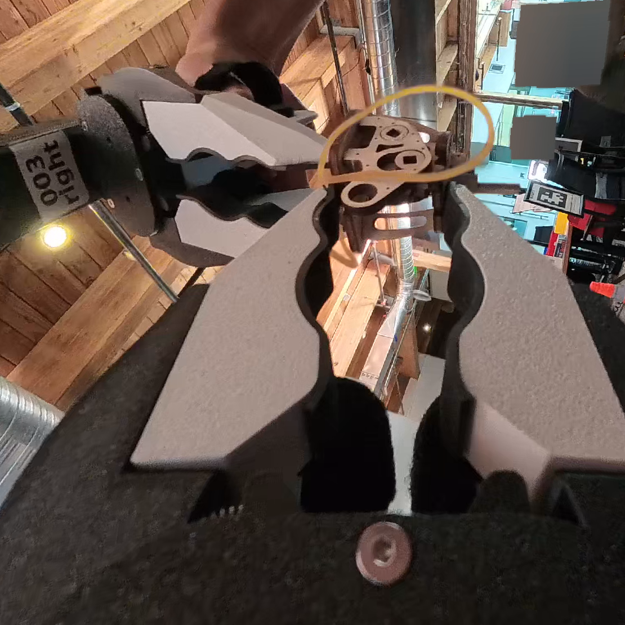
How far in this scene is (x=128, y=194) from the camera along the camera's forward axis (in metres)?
0.243

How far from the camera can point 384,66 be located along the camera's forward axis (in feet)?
13.100

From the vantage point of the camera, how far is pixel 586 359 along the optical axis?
73 millimetres

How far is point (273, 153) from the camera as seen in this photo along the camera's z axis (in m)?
0.166

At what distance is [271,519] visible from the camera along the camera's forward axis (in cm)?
5.9

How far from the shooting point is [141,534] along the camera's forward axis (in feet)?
0.212

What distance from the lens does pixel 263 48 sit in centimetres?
28.9

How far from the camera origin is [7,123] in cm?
191.1

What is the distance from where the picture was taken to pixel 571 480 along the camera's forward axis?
6.0 cm
